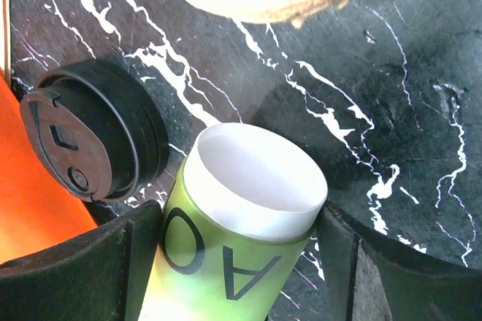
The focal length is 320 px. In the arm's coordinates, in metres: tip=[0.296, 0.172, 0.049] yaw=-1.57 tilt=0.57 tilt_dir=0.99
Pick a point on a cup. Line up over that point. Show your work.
Cup: pixel (247, 196)
Where the gripper would land: (237, 207)
Gap right in the picture ≈ 0.017 m
Gap up in the picture ≈ 0.028 m
Picture right, in the arm's axes = (cos(yaw), sin(yaw)) = (cos(-1.57), sin(-1.57)) = (0.001, -1.000)
Picture up, in the arm's axes = (-sin(yaw), cos(yaw)) = (1.000, 0.001)
Move = gap right * picture right + gap up * picture up = 0.017 * (0.001, -1.000) + 0.028 * (1.000, 0.001) = (0.028, -0.017) m
Goal = tip + move = (0.296, 0.172) + (0.028, -0.017) = (0.324, 0.155) m
Distance to move = sqrt(0.028^2 + (-0.017)^2) = 0.033 m
Lined up before the move (within 0.02 m)? 0.033 >= 0.02, so no
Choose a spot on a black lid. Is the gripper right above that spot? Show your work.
Black lid: pixel (93, 121)
Where the gripper would land: (237, 207)
Gap right in the picture ≈ -0.087 m
Gap up in the picture ≈ 0.027 m
Picture right, in the arm's axes = (cos(yaw), sin(yaw)) = (cos(-1.57), sin(-1.57)) = (0.001, -1.000)
Picture up, in the arm's axes = (-sin(yaw), cos(yaw)) = (1.000, 0.001)
Move = gap right * picture right + gap up * picture up = -0.087 * (0.001, -1.000) + 0.027 * (1.000, 0.001) = (0.027, 0.087) m
Goal = tip + move = (0.296, 0.172) + (0.027, 0.087) = (0.323, 0.259) m
Distance to move = sqrt(0.027^2 + 0.087^2) = 0.091 m
Lined up (within 0.02 m)? 0.091 >= 0.02, so no
